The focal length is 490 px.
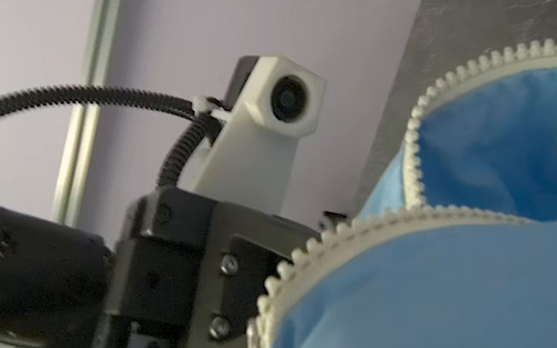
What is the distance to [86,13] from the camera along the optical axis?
586 millimetres

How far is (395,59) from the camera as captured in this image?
2.255ft

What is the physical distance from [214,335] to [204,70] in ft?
1.655

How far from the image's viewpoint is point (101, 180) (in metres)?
0.671

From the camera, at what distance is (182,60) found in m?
0.633

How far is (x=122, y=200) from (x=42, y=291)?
47.1cm

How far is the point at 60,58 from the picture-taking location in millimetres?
600

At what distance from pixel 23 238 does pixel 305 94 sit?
144mm

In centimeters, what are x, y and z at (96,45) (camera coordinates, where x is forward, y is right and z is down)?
(58.6, -22.3, -15.0)

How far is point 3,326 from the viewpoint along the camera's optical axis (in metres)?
0.221

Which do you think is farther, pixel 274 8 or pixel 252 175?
pixel 274 8

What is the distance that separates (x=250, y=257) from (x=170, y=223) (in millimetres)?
34

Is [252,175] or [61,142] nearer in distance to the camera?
[252,175]

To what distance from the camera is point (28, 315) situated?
0.745 ft

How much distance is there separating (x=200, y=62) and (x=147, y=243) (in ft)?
1.566

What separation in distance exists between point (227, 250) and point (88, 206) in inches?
21.63

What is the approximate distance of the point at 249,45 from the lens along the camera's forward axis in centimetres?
64.1

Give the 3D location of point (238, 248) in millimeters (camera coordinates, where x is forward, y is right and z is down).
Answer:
(189, -15, 25)

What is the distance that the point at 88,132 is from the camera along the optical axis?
0.627 meters

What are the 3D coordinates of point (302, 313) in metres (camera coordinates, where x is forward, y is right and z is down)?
(0.092, 0.005, 0.023)
